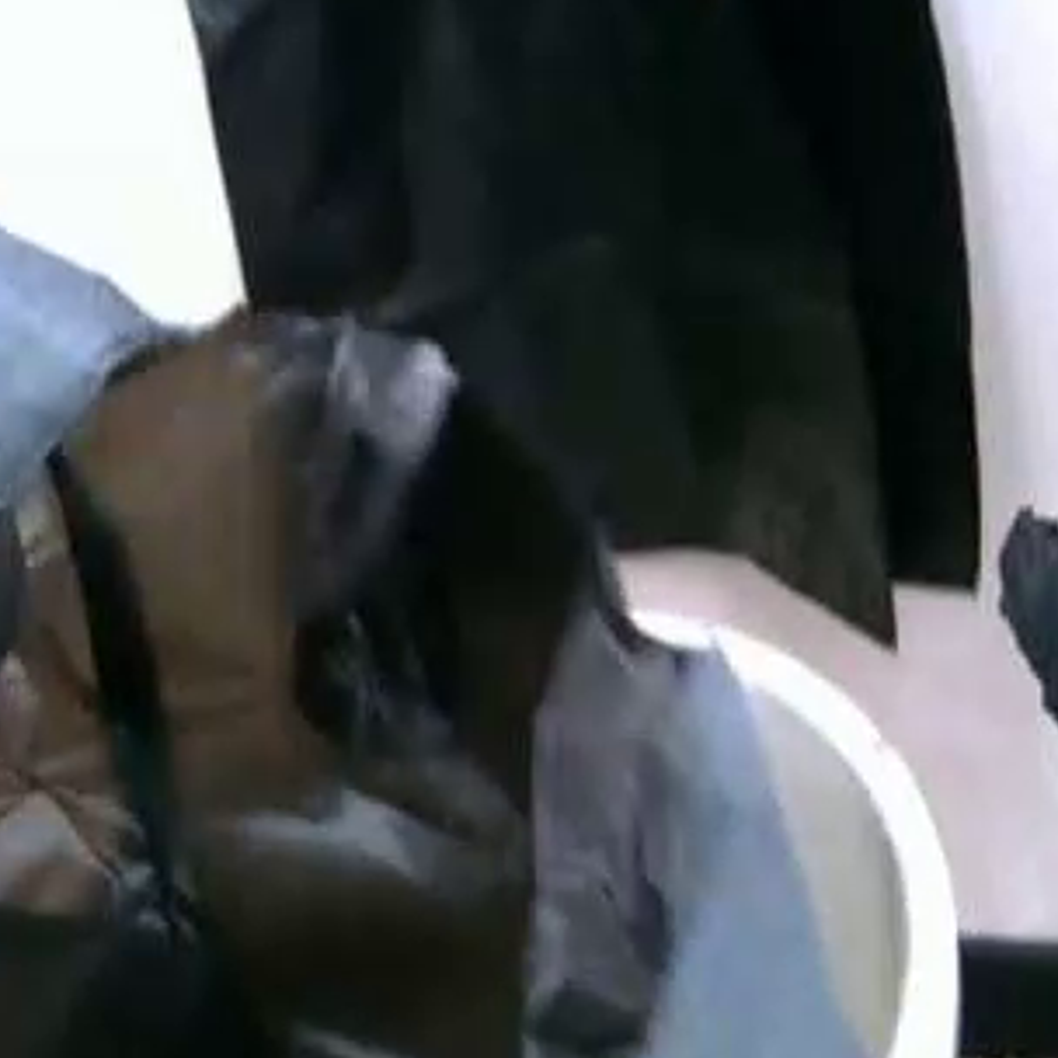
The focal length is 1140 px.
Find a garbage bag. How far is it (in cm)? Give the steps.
Location: (509, 127)
Edges: (238, 229), (875, 94)
Apparent size = √((875 - 238)² + (229 - 94)²) = 651 px
True size ≈ 25.5 cm
Distance = focal length · true size / apparent size = 1140 · 25.5 / 651 = 44.7 cm
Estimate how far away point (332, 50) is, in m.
0.473
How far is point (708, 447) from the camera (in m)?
0.500
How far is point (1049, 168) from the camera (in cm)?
42.8
